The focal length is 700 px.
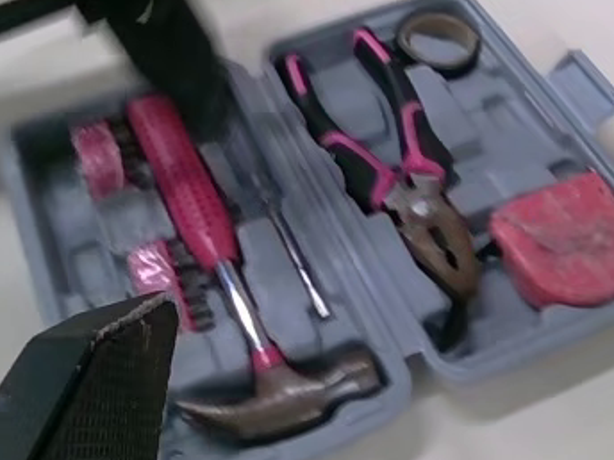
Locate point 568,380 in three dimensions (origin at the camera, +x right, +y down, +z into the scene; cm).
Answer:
(10.4, 6.0, 26.7)

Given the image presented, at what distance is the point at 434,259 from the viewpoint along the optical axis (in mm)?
290

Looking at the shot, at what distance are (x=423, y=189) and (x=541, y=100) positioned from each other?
0.261 feet

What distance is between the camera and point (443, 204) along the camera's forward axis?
0.30 metres

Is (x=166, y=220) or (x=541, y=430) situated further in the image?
(x=166, y=220)

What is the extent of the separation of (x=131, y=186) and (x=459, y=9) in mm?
195

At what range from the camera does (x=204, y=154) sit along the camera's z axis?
33.3 centimetres

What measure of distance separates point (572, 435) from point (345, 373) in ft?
0.29

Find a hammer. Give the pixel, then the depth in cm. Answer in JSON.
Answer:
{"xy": [257, 362], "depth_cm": 26.6}

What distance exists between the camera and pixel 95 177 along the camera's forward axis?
1.055 ft

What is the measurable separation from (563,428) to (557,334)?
36 millimetres

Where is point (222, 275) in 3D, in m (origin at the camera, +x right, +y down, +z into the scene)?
(-0.035, 0.019, 0.291)

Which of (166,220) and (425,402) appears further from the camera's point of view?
(166,220)

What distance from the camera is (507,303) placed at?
0.28 meters

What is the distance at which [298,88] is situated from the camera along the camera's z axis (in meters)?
0.34

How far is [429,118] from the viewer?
0.33 metres

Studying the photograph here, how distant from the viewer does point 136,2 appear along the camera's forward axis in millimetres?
261

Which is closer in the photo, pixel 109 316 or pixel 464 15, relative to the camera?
pixel 109 316
